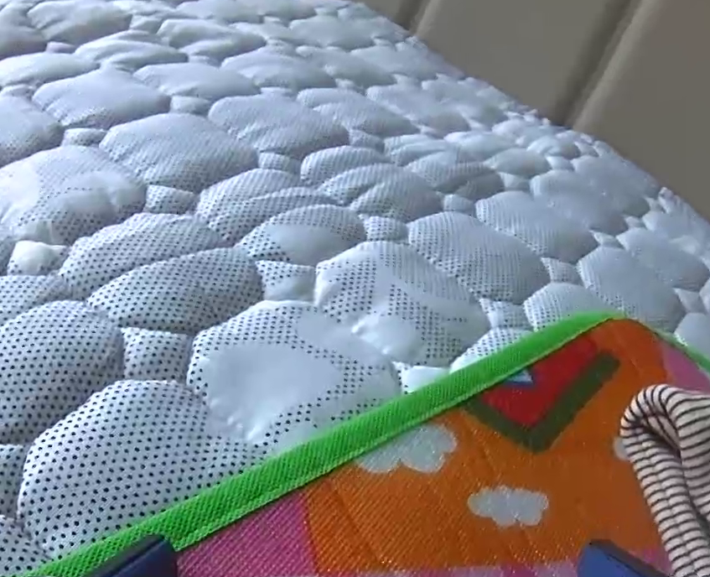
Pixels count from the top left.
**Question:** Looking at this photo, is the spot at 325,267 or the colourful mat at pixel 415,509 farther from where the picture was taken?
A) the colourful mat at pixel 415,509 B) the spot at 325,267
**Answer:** B

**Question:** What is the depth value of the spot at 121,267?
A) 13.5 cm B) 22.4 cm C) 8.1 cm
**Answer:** B

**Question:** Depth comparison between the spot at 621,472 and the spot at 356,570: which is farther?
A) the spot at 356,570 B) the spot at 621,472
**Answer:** B

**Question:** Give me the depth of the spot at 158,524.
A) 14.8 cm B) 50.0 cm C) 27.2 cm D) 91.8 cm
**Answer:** A

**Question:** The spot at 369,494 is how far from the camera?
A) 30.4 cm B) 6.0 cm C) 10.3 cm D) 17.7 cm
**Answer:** D

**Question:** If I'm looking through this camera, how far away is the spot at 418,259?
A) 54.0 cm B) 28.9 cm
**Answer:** B

